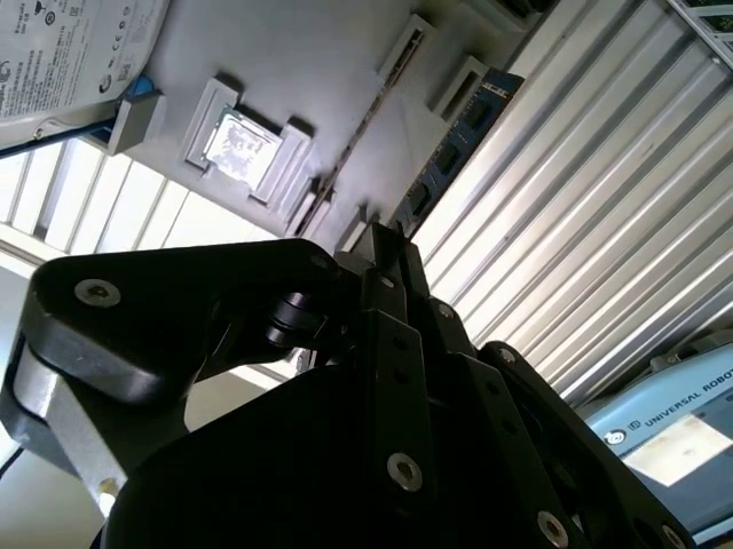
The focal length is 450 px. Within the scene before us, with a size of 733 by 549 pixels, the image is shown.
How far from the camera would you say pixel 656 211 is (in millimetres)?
307

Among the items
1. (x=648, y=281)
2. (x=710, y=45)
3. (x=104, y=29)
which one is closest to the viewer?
(x=104, y=29)

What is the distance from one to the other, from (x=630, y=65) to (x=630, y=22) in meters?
0.02

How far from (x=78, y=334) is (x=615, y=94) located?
305 mm

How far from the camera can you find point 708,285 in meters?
0.34

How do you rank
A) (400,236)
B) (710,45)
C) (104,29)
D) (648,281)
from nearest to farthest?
(400,236), (104,29), (710,45), (648,281)

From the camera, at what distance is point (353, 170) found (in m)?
0.28

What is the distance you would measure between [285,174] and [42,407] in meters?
0.22

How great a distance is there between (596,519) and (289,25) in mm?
258

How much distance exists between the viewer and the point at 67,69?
0.604 ft

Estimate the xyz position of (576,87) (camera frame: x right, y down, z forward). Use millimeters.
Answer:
(127, -112, 269)

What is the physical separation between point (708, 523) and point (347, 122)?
494 mm

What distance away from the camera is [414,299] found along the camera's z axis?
5.03 inches

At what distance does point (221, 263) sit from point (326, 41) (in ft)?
0.66

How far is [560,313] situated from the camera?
34.8 cm

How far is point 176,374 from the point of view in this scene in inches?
2.69

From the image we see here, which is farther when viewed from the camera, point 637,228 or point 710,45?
point 637,228

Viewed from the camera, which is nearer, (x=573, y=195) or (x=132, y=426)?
(x=132, y=426)

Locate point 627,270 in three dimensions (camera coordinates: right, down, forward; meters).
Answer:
(0.192, -0.002, 0.329)

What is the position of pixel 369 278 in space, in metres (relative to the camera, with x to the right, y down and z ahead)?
(0.001, 0.001, 0.117)

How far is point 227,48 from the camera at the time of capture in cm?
25.0

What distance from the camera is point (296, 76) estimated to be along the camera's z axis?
0.26 metres

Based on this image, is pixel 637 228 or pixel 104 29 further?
pixel 637 228
